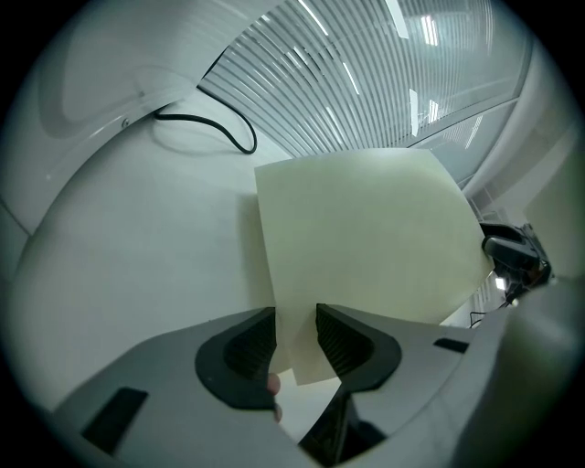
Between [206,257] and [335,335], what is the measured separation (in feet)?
0.380

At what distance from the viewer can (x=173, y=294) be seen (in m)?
0.074

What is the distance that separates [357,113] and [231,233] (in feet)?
1.740

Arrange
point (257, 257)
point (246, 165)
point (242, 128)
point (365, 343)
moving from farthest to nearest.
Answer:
point (242, 128)
point (246, 165)
point (257, 257)
point (365, 343)

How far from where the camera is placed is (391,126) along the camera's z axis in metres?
0.397

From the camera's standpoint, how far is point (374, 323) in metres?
0.061

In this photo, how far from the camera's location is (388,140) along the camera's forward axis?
18.26 inches

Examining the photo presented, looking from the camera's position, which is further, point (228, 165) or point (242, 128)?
point (242, 128)

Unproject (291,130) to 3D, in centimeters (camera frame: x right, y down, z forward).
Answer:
(-1.0, -32.6, 36.5)

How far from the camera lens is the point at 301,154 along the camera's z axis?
18.21 inches

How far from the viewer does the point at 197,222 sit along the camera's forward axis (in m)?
0.112

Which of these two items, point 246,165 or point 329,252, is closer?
point 329,252

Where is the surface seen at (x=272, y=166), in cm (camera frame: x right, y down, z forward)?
(-2.6, -8.3, 15.5)

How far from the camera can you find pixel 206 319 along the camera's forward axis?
85mm

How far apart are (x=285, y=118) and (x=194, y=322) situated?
472 mm

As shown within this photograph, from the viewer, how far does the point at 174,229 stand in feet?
0.301
